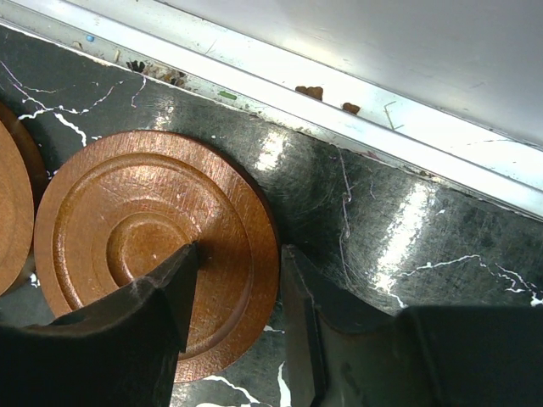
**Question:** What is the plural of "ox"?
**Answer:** Oxen

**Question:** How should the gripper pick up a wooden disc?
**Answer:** Pinch it by its rim

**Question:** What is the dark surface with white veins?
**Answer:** A marble-look countertop or sill

**Question:** Does the end effector need a leftward or rightward shift to align with the spot seen at 371,131?
**Answer:** Right

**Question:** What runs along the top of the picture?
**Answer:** A white frame with a track

**Question:** How far is it from the fingertips to the flat coaster seen at 142,212? A rough figure will do.
**Answer:** 4 centimetres

